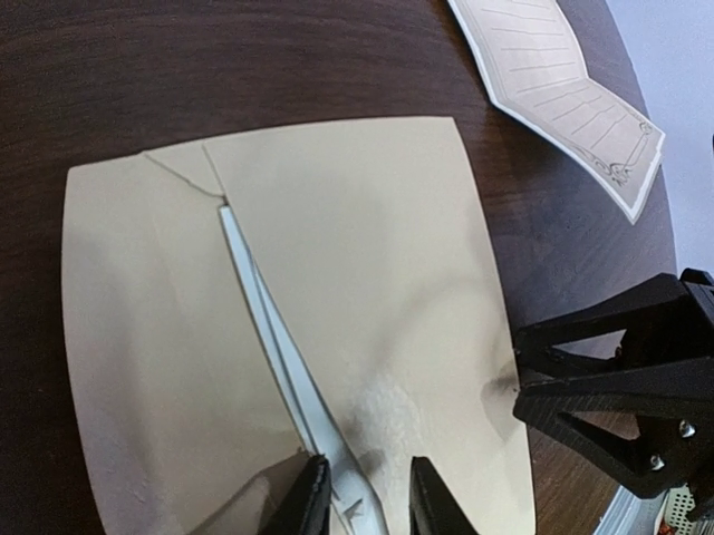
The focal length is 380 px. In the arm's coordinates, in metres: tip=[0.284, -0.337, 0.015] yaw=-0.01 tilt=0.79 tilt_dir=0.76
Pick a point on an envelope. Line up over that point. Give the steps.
Envelope: pixel (358, 212)
Where the gripper would land: (353, 463)
Gap right in the image ~ 0.000 m
Gap up in the image ~ 0.073 m
Image right, in the arm's axes = (cos(yaw), sin(yaw)) = (cos(-0.01), sin(-0.01)) = (1.000, -0.010)
Image up, in the arm's axes = (-sin(yaw), cos(yaw)) = (0.010, 1.000)
Move = gap right * image right + gap up * image up = 0.000 * (1.000, -0.010) + 0.073 * (0.010, 1.000) = (0.001, 0.073) m
Goal = tip + move = (0.284, -0.337) + (0.001, 0.073) = (0.285, -0.264) m
Length of the move = sqrt(0.001**2 + 0.073**2) = 0.073 m
Lined up before moving (within 0.02 m)? 0.073 >= 0.02, so no
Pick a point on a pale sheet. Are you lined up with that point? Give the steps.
Pale sheet: pixel (527, 50)
Where the gripper would land: (353, 463)
Gap right in the image ~ 0.114 m
Gap up in the image ~ 0.196 m
Image right, in the arm's axes = (cos(yaw), sin(yaw)) = (cos(-0.01), sin(-0.01)) = (1.000, -0.010)
Image up, in the arm's axes = (-sin(yaw), cos(yaw)) = (0.010, 1.000)
Move = gap right * image right + gap up * image up = 0.114 * (1.000, -0.010) + 0.196 * (0.010, 1.000) = (0.116, 0.195) m
Goal = tip + move = (0.284, -0.337) + (0.116, 0.195) = (0.400, -0.142) m
Length of the move = sqrt(0.116**2 + 0.195**2) = 0.227 m
Lined up (within 0.02 m)? 0.227 >= 0.02, so no
